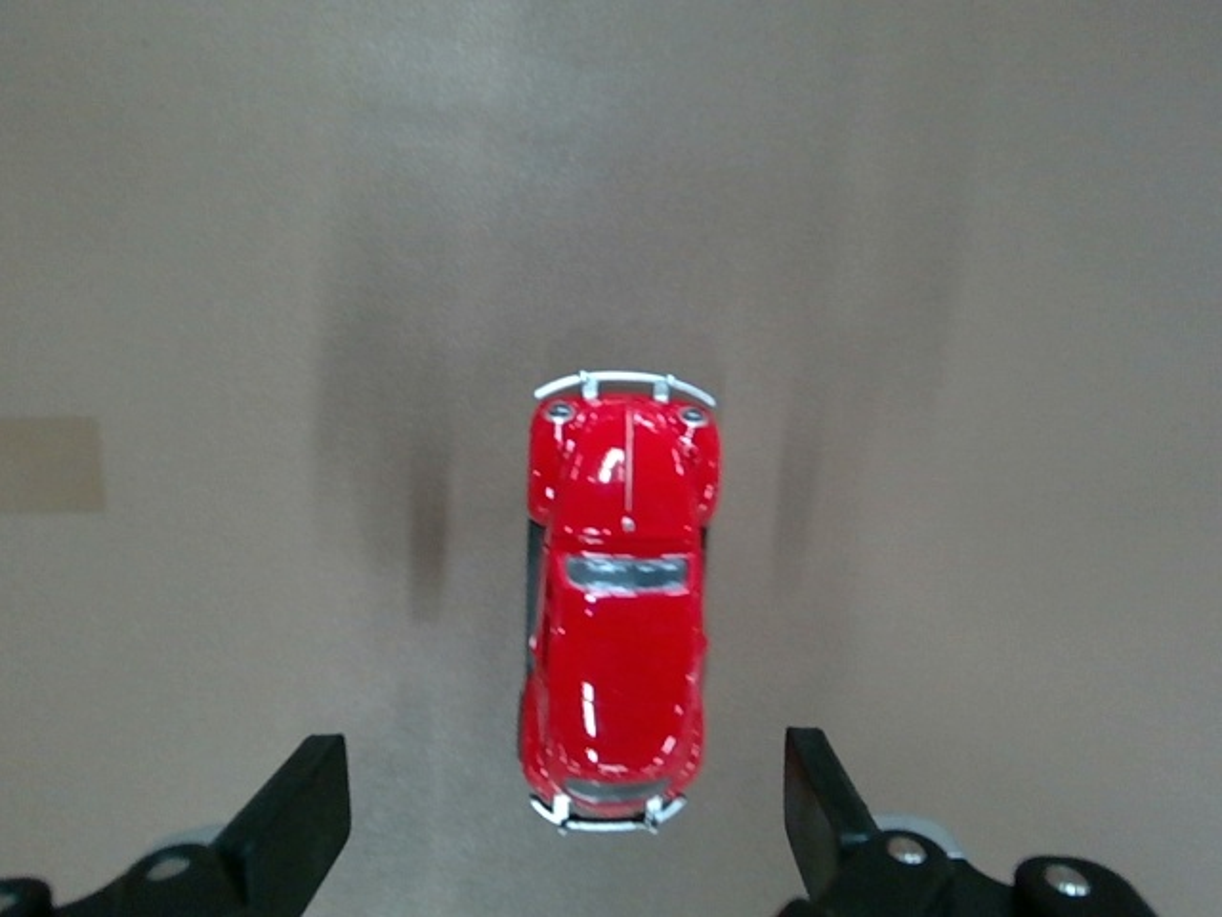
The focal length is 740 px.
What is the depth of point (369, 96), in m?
0.17
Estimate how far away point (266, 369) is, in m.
0.18
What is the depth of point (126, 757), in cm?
18.6
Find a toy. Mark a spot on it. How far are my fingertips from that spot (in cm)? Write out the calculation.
Where the fingertips would meet: at (570, 746), depth ≈ 16.4 cm
Toy: at (625, 463), depth ≈ 16.4 cm
Forward = object depth - fingertip depth = 16.4 - 16.4 = 0.0 cm
Right of the fingertips ≈ 1.2 cm
Down from the fingertips ≈ -6.3 cm
Total distance = √(forward² + right² + down²) = √(0.0² + 1.2² + (-6.3)²) = 6.4 cm
